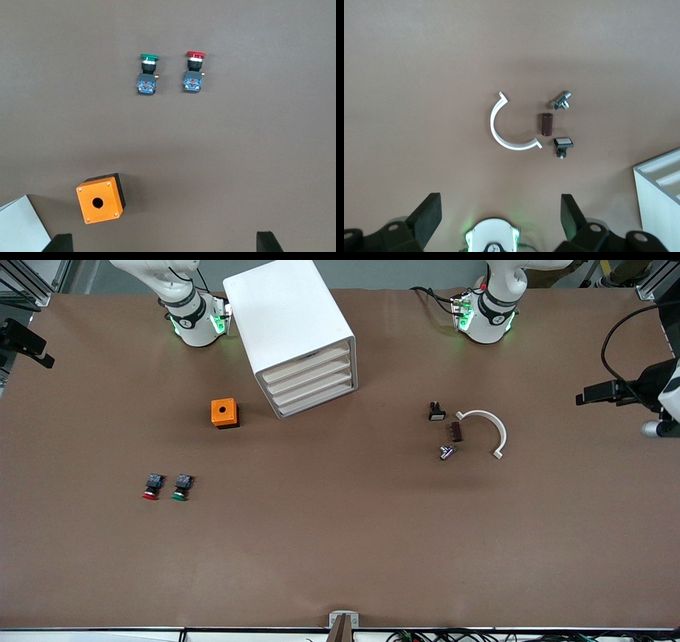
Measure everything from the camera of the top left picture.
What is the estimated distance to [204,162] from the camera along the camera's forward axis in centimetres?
66.3

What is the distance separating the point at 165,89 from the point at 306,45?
0.993 feet

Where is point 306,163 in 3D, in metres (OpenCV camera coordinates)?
(0.295, 0.079, 0.645)

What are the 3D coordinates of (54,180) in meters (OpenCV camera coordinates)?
(-0.248, 0.120, 0.695)

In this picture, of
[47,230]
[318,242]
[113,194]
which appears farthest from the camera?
[47,230]

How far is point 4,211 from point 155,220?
0.982 feet

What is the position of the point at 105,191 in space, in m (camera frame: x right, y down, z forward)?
(-0.122, 0.130, 0.622)

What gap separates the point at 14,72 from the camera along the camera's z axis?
672mm

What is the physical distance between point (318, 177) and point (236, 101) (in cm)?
24.1

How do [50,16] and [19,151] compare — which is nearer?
[50,16]

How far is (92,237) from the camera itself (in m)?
0.705

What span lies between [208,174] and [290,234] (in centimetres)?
22.4

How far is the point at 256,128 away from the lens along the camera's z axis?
64.4 cm

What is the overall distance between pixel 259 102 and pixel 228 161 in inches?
5.48

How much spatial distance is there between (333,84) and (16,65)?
0.662 meters

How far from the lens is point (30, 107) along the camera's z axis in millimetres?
679

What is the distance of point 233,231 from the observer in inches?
26.66

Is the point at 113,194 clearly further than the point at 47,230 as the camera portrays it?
No

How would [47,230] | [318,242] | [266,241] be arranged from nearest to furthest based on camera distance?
[266,241]
[318,242]
[47,230]

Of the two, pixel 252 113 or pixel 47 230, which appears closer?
pixel 252 113

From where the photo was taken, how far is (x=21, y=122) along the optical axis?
68.5 cm

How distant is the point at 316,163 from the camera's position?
643 millimetres

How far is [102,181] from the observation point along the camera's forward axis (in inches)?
24.67
